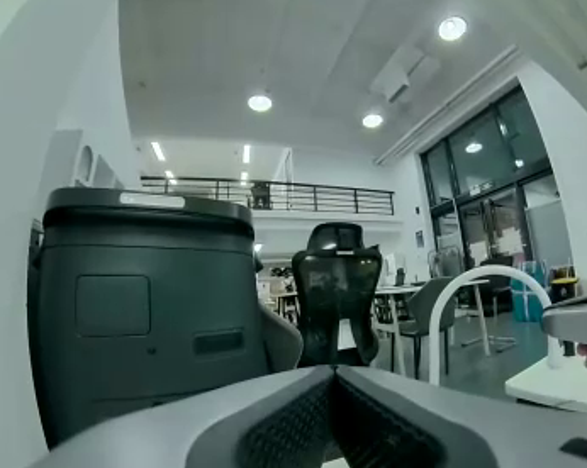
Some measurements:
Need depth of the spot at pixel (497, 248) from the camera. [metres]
Around 4.227 metres.
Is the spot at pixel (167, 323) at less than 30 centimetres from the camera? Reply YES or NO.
NO
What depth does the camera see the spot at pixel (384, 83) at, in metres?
4.971 metres.
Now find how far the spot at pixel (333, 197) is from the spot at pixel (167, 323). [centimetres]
About 647.8 centimetres, straight-line.
